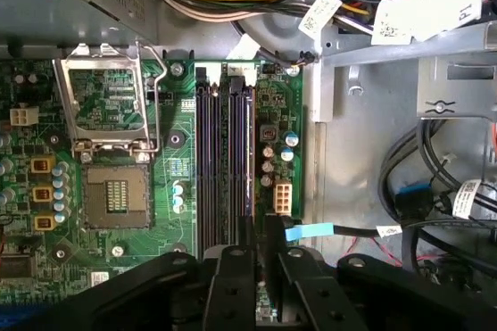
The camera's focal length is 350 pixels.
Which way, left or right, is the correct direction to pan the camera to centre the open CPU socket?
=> Left.
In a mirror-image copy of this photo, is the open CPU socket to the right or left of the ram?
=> Right.
